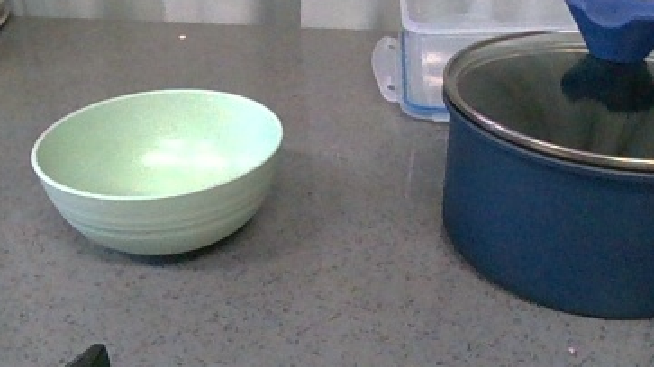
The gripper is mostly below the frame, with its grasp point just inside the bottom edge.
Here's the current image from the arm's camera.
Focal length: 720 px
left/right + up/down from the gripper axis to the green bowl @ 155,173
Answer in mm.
left 119 mm, then down 135 mm

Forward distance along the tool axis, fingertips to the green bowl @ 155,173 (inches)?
12.5 in

